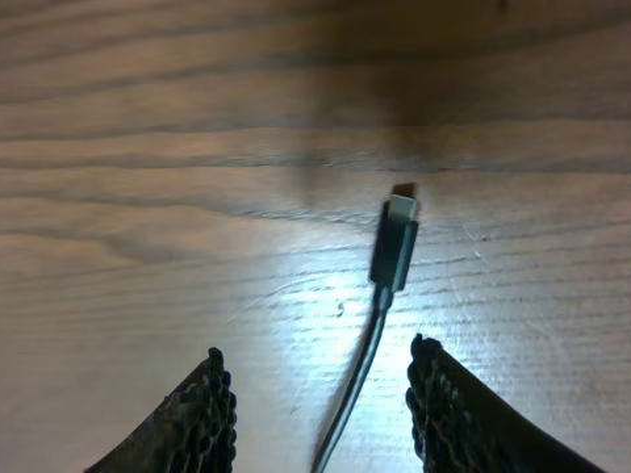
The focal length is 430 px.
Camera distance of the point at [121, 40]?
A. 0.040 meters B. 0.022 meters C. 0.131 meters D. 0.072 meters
C
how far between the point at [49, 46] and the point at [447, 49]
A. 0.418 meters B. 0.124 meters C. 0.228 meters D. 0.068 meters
B
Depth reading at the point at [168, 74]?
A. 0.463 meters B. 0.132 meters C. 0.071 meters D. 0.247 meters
B
